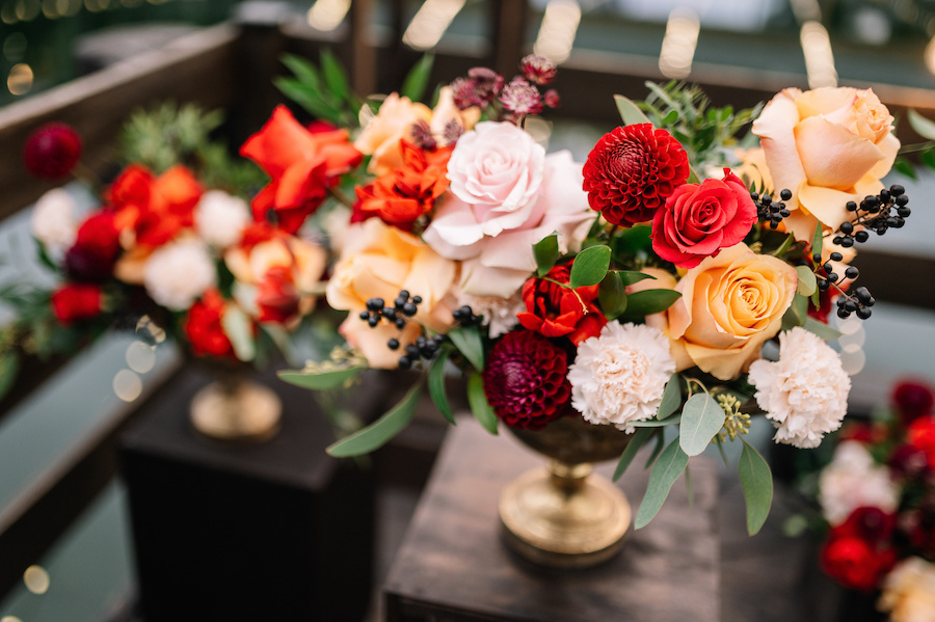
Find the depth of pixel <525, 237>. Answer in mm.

555

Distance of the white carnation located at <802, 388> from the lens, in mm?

512

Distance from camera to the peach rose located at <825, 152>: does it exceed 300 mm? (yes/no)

yes

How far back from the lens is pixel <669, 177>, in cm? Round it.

50

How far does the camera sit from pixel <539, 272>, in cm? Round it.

55

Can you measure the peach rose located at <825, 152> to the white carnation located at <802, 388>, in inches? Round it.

5

